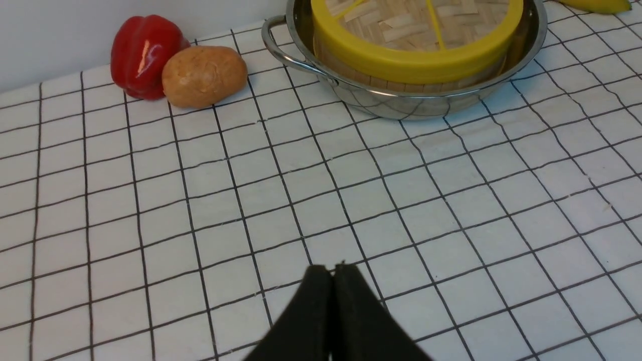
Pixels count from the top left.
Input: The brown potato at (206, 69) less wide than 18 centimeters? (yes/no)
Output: Yes
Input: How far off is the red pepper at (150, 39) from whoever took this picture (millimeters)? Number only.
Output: 480
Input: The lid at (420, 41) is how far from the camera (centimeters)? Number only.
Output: 42.4
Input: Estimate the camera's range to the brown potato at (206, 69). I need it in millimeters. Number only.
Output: 469
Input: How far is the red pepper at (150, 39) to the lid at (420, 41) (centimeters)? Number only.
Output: 27.9
